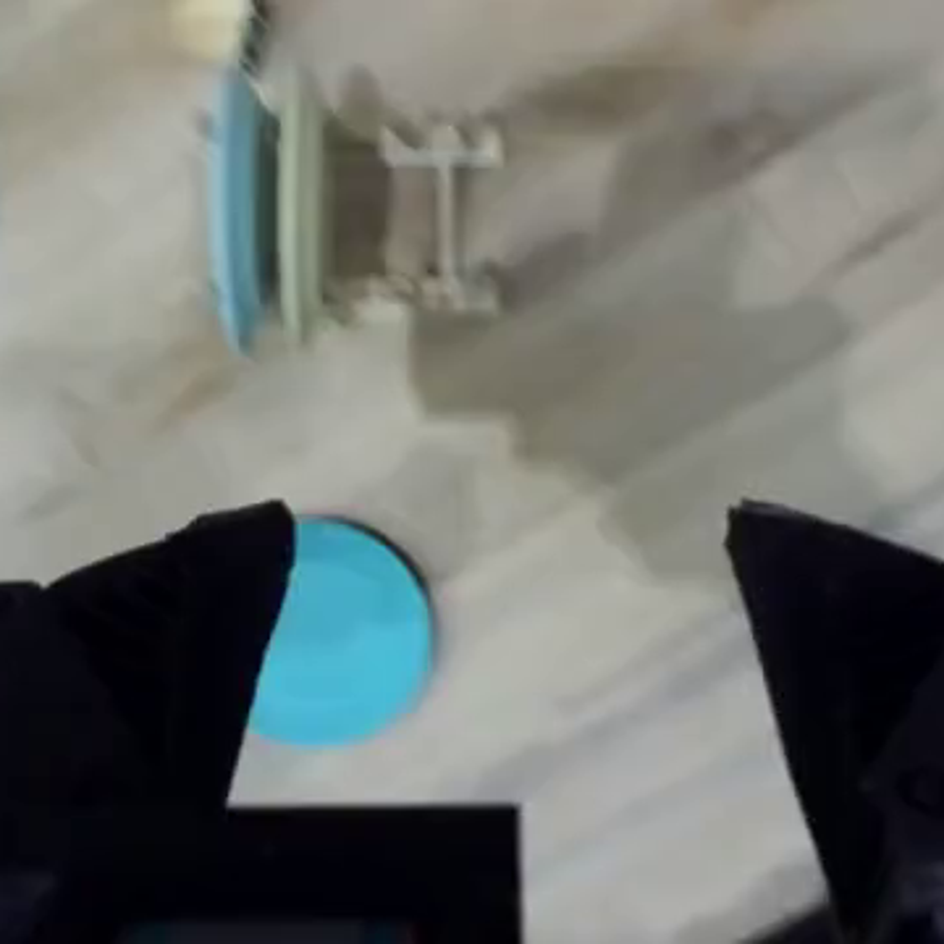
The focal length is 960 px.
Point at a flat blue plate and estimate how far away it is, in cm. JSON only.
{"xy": [339, 630], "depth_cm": 46.5}
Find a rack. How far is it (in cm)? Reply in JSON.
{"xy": [426, 221], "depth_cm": 43.8}
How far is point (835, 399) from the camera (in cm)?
44.4
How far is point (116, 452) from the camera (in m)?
0.462
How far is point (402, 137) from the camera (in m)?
0.421
